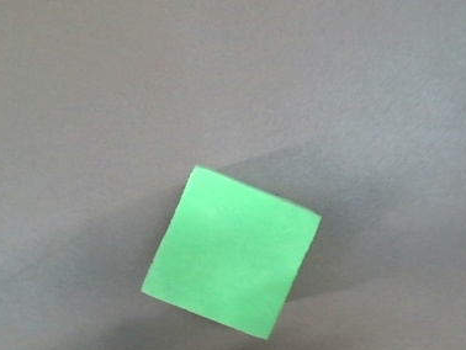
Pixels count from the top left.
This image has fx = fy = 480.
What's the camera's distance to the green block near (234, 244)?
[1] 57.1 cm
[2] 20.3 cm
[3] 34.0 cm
2
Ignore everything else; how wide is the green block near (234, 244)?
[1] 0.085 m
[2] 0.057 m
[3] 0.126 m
2
